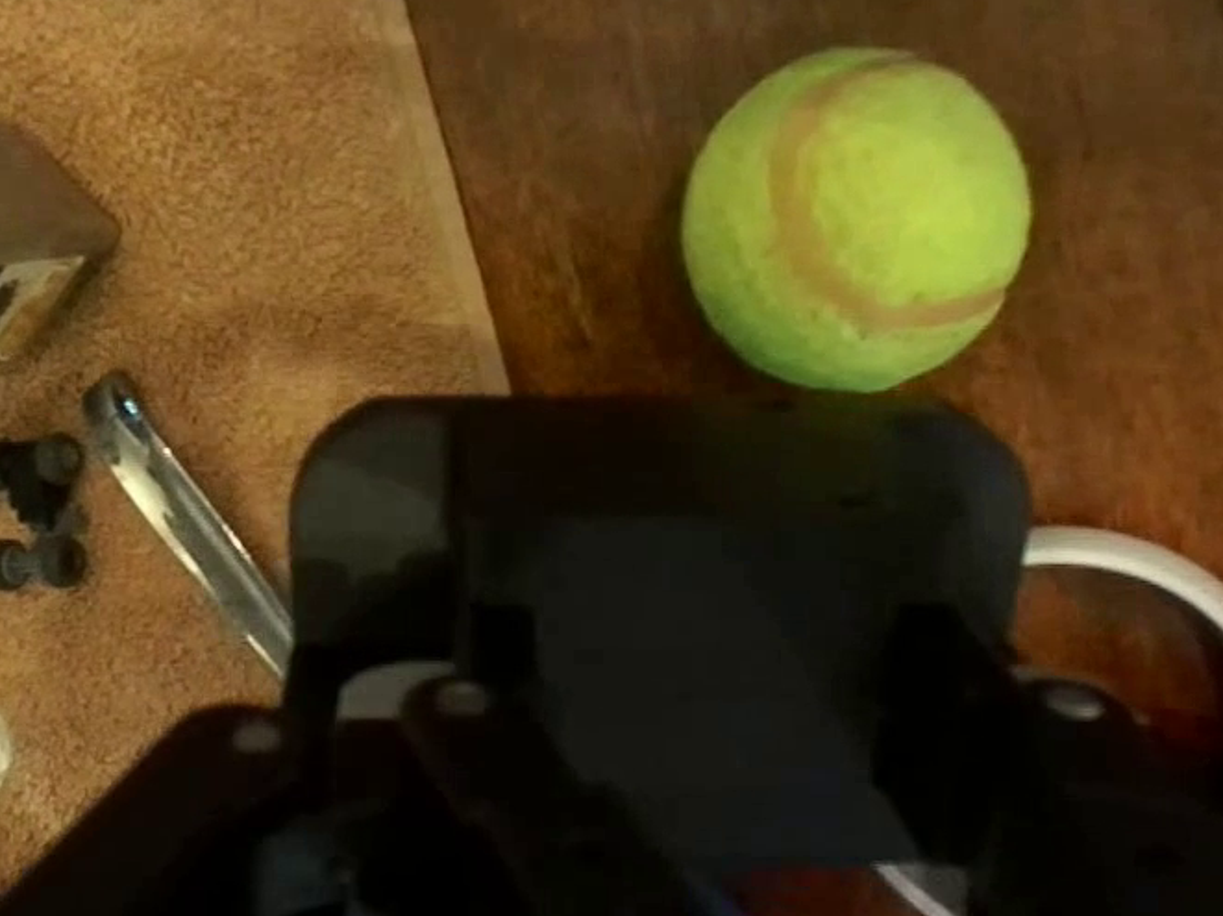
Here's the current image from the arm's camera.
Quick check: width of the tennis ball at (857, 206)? ~6.2 centimeters.
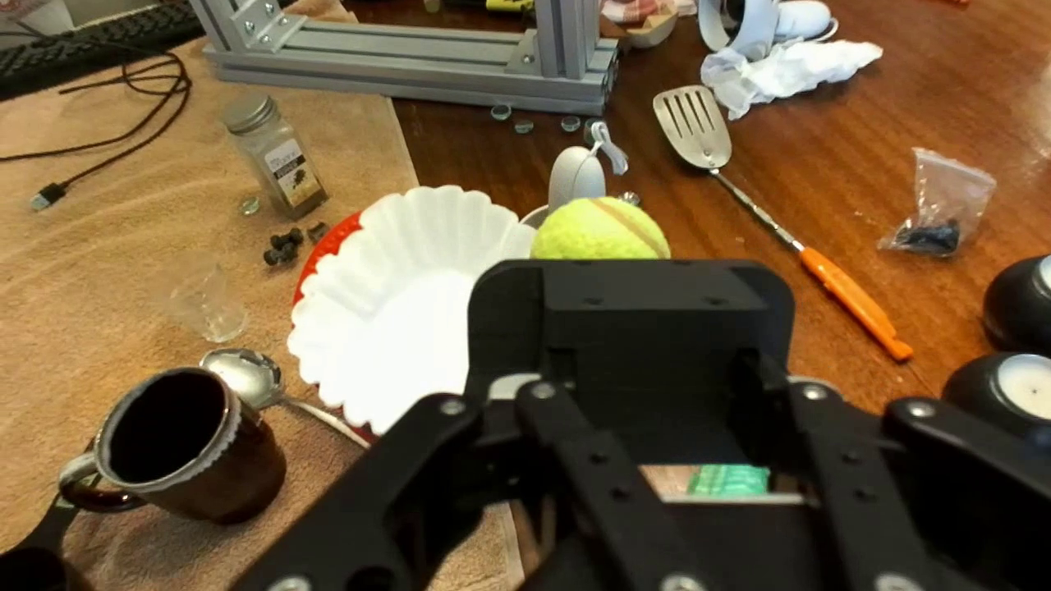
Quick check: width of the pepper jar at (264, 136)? ~4.6 centimeters.
